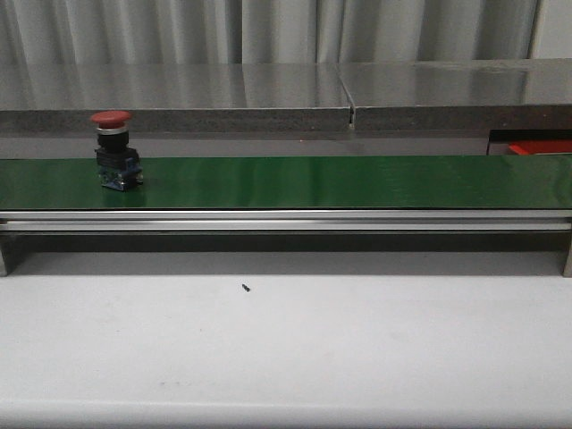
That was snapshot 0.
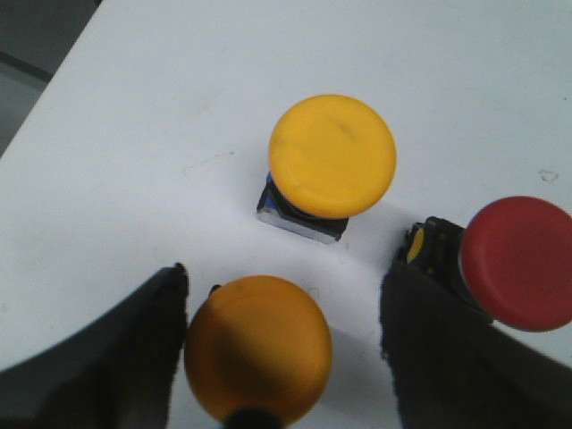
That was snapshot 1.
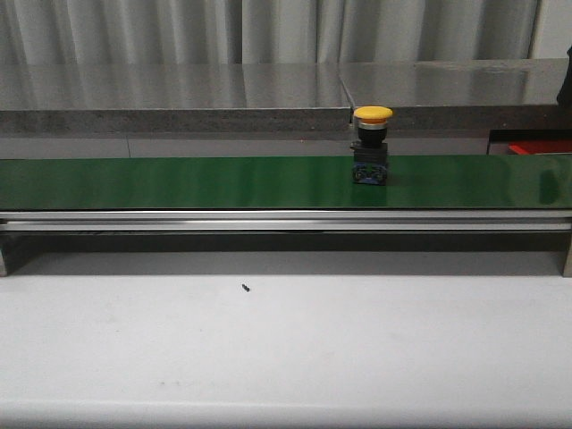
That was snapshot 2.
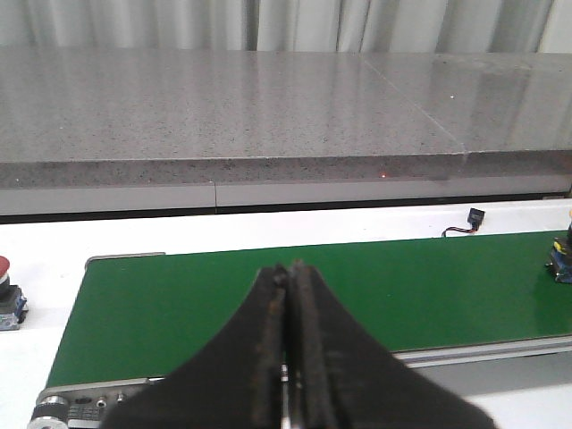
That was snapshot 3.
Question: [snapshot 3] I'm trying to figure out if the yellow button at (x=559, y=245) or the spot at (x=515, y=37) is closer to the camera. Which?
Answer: the yellow button at (x=559, y=245)

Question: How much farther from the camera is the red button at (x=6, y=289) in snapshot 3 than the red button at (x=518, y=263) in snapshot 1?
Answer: 0.321 meters

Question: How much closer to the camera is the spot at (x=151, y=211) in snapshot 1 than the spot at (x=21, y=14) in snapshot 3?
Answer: 0.846 meters

